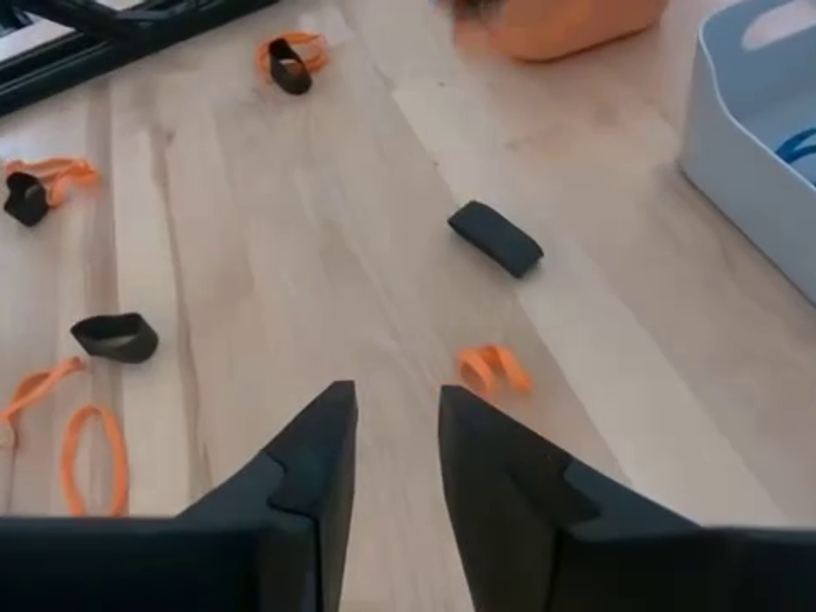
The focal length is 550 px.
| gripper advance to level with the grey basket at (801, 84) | 25 cm. |
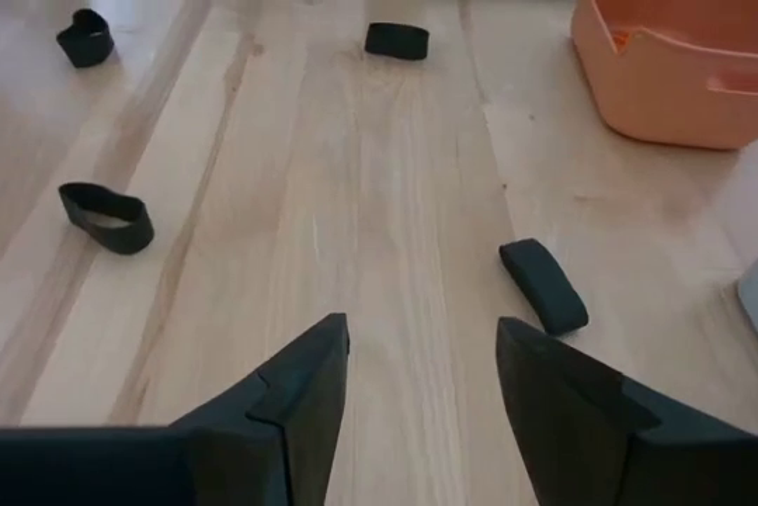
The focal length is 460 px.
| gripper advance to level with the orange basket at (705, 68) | 21 cm. |
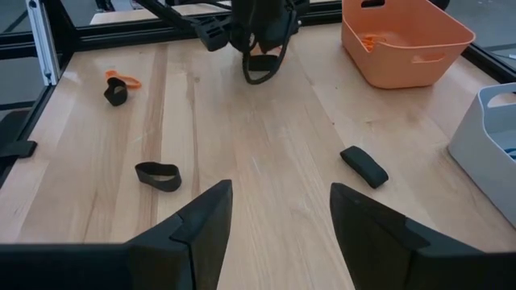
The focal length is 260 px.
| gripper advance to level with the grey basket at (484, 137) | 16 cm. |
